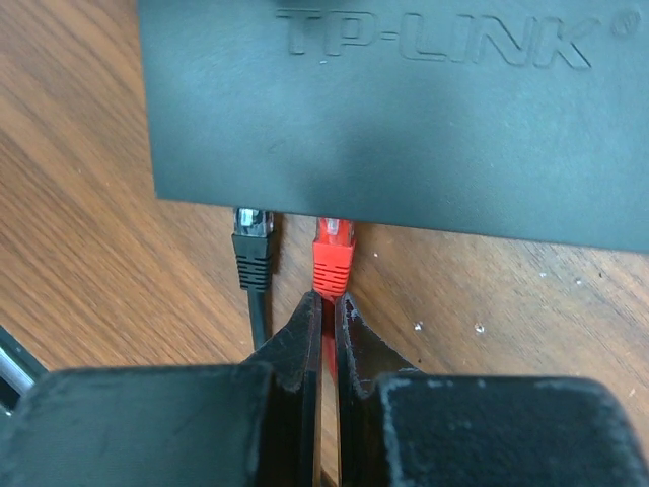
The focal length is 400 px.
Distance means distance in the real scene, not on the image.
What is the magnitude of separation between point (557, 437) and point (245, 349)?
14.9 centimetres

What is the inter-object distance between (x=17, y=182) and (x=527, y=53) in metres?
0.193

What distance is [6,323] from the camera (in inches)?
7.43

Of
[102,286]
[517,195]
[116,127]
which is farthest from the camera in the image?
[102,286]

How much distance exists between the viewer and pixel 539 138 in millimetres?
101

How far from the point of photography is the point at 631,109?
0.311 feet

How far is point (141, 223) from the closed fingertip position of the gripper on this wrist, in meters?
0.081

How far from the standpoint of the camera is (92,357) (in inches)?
7.27

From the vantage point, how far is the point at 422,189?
110 millimetres

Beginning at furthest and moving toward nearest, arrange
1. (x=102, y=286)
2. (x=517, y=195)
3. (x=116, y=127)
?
1. (x=102, y=286)
2. (x=116, y=127)
3. (x=517, y=195)

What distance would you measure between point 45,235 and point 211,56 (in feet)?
0.399

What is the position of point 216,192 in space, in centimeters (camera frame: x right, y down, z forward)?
(-3.5, -1.7, 12.0)

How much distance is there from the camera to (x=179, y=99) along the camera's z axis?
0.368 feet

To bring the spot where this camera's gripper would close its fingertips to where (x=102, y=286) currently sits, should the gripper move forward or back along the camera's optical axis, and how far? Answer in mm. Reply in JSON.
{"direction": "forward", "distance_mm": 23}

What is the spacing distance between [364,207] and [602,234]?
6.5 cm

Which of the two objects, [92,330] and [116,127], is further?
[92,330]

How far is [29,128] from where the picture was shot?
0.517 ft

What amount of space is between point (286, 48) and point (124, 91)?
3.08 inches

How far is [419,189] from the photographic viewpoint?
0.111 m

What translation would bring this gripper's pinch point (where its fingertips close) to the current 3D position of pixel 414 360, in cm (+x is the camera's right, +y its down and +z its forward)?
(3.3, 2.5, 0.5)

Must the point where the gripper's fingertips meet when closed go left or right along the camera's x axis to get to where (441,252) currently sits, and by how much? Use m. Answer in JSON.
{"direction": "right", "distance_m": 0.040}

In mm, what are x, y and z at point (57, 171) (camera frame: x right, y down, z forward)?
(-112, -32, 161)

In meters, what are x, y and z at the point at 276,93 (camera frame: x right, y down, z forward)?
(-0.015, -0.042, 0.107)

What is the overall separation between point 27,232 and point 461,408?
20.1 cm

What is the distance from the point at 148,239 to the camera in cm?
16.1

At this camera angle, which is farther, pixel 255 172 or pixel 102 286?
pixel 102 286

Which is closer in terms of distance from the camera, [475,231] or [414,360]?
[475,231]
